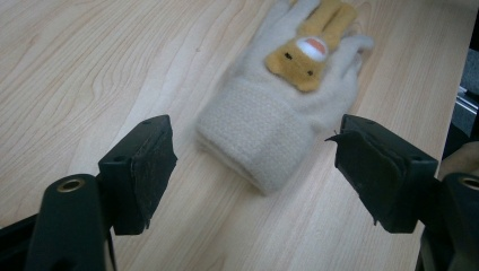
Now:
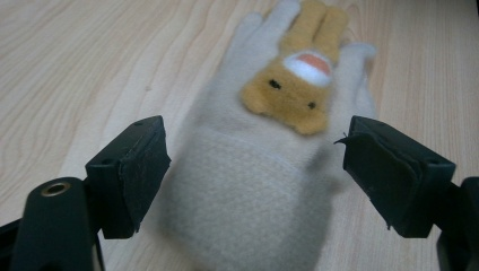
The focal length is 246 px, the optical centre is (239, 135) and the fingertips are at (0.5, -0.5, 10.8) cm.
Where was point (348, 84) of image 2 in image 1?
[340, 64]
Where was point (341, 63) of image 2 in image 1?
[340, 49]
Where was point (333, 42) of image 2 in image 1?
[338, 33]
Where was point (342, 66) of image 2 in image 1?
[340, 51]
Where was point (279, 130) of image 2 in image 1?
[287, 86]
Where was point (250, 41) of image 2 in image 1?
[277, 24]
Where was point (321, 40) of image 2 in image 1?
[329, 30]
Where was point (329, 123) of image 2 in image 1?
[320, 86]
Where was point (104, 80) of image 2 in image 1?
[167, 39]
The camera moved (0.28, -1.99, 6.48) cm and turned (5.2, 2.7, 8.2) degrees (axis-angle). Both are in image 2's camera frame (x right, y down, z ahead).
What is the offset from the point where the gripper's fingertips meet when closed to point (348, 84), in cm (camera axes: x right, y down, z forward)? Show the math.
Match in image 1: (340, 64)
Lens distortion: small
Corrected for the turn = (340, 64) rotated by (-5.2, -2.7, -8.2) degrees = (315, 76)
Shift in x = 315 - 348 = -33 px
Pixels from centre = 315 - 239 = 76 px
Depth = (focal length × move right - pixels from centre × move ahead) / shift = (246 × 0.28 - 76 × 6.48) / (-33) = (68.88 - 492.48) / (-33) = -423.6 / (-33) = 12.8 cm
Right of the camera = (x - centre x) × depth / focal length = (348 - 239) × 12.8 / 246 = 5.7 cm
Down from the camera = (y - centre y) × depth / focal length = (84 - 135) × 12.8 / 246 = -2.7 cm
From the fingertips = (right, down, depth) - fingertips = (5.7, -2.7, 12.8) - (0.5, -0.5, 10.8) = (5.2, -2.2, 2.0) cm
If I closed now, would that point be between the fingertips? no
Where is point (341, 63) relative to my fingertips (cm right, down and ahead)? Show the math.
Match in image 1: (340, 49)
Lens distortion: small
Corrected for the turn = (340, 49) rotated by (-5.2, -2.7, -8.2) degrees = (313, 63)
Shift in x = 313 - 341 = -28 px
Pixels from centre = 313 - 239 = 74 px
Depth = (focal length × move right - pixels from centre × move ahead) / shift = (246 × 0.28 - 74 × 6.48) / (-28) = (68.88 - 479.52) / (-28) = -410.64 / (-28) = 14.7 cm
Right of the camera = (x - centre x) × depth / focal length = (341 - 239) × 14.7 / 246 = 6.1 cm
Down from the camera = (y - centre y) × depth / focal length = (63 - 135) × 14.7 / 246 = -4.3 cm
From the fingertips = (right, down, depth) - fingertips = (6.1, -4.3, 14.7) - (0.5, -0.5, 10.8) = (5.6, -3.8, 3.9) cm
If I closed now, would that point be between the fingertips? no
